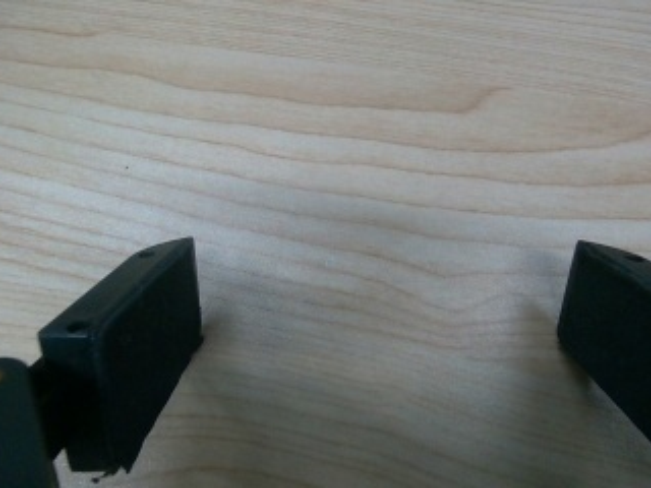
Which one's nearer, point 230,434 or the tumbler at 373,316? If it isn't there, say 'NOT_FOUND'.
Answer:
NOT_FOUND
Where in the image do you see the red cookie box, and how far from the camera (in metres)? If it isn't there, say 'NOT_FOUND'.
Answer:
NOT_FOUND
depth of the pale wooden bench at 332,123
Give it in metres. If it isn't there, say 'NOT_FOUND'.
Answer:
0.129
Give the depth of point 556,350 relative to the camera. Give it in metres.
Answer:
0.097
